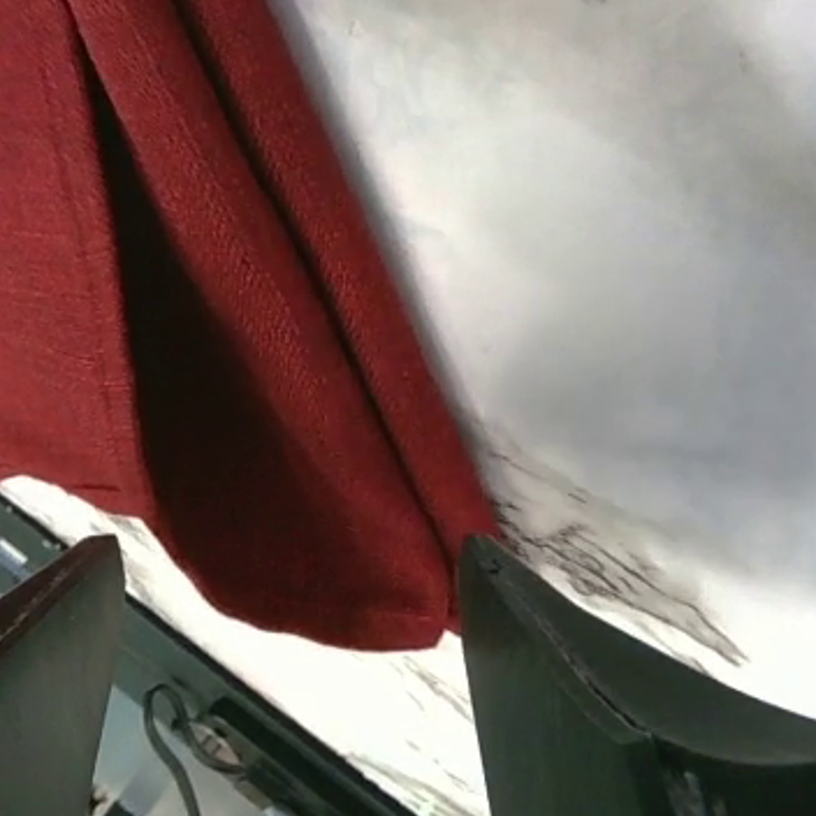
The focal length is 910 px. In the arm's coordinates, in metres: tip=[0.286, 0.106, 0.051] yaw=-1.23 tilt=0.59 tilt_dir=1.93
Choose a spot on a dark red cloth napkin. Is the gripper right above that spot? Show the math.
Dark red cloth napkin: at (1, 112)
Spot straight below the gripper: (353, 473)
Gap right in the image ≈ -0.081 m
Gap up in the image ≈ 0.040 m
Image right, in the arm's axes = (cos(yaw), sin(yaw)) = (cos(-1.23), sin(-1.23)) = (0.334, -0.942)
Image up, in the arm's axes = (-sin(yaw), cos(yaw)) = (0.942, 0.334)
Move = gap right · image right + gap up · image up = -0.081 · (0.334, -0.942) + 0.040 · (0.942, 0.334) = (0.011, 0.090) m
New position = tip + move = (0.286, 0.106) + (0.011, 0.090) = (0.297, 0.196) m
Length of the move = √(0.011² + 0.090²) = 0.091 m
Lined up (within 0.02 m)? 0.091 ≥ 0.02, so no
